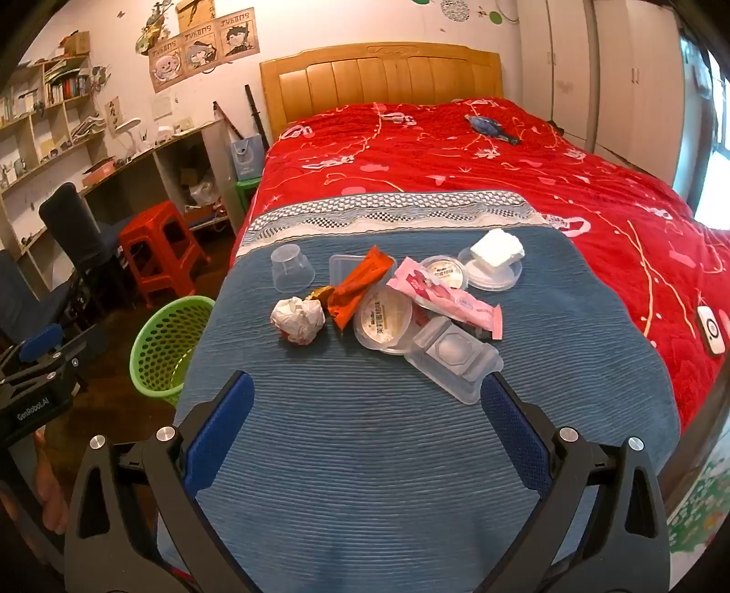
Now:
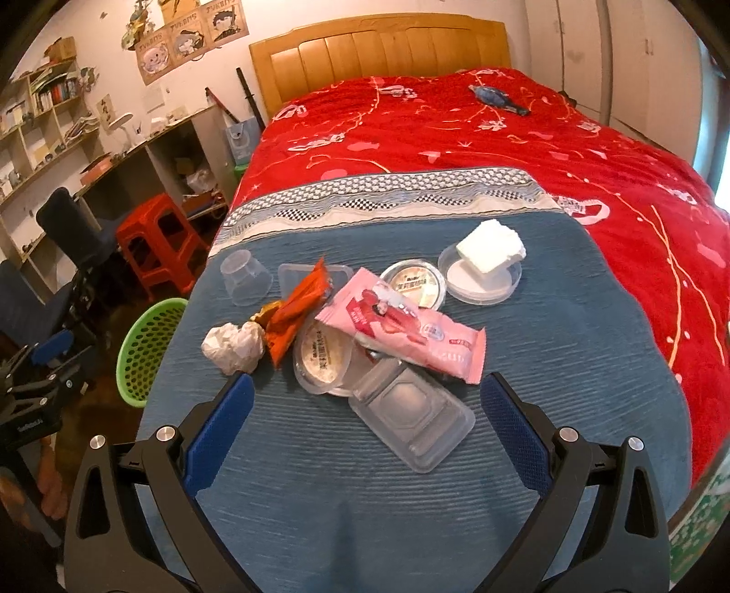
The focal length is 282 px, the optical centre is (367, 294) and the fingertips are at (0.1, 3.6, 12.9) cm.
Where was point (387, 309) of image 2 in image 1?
[431, 284]
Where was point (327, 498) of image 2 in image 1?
[390, 439]
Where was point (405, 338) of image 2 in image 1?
[450, 302]
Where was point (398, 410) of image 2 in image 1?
[449, 352]
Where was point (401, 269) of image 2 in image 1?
[431, 262]
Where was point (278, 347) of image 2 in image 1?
[343, 315]
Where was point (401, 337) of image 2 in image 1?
[447, 301]
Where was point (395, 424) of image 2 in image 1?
[449, 362]
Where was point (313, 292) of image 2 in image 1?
[377, 268]
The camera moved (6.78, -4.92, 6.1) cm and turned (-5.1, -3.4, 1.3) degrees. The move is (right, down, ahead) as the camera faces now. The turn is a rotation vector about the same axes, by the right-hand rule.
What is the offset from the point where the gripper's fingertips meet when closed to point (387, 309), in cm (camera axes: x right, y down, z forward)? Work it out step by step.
In image 1: (431, 284)
Lens distortion: small
Without the rotation = (431, 284) rotated by (5.1, 3.4, -1.3) degrees = (449, 257)
Parallax in x = 449 − 387 = 62 px
Pixels from centre = 449 − 367 = 82 px
Depth = (focal length × move right − pixels from centre × move ahead) / parallax = (282 × 6.78 − 82 × 6.1) / 62 = (1911.96 − 500.2) / 62 = 1411.76 / 62 = 22.8 cm
Right of the camera = (x − centre x) × depth / focal length = (387 − 367) × 22.8 / 282 = 1.6 cm
Down from the camera = (y − centre y) × depth / focal length = (309 − 294) × 22.8 / 282 = 1.2 cm
Offset = (right, down, depth) − fingertips = (1.6, 1.2, 22.8) − (0.1, 3.6, 12.9) = (1.5, -2.4, 9.9) cm
Would closing now pinch that exact spot? no
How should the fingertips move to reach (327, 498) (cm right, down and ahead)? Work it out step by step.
In image 1: (390, 439)
Lens distortion: too large to triangulate
Depth by eye ≈ 16.8 cm
Right of the camera ≈ -3.0 cm
Down from the camera ≈ 15.3 cm
Offset = (right, down, depth) − fingertips = (-3.0, 15.3, 16.8) − (0.1, 3.6, 12.9) = (-3.1, 11.7, 3.9) cm
Would closing now pinch that exact spot? no
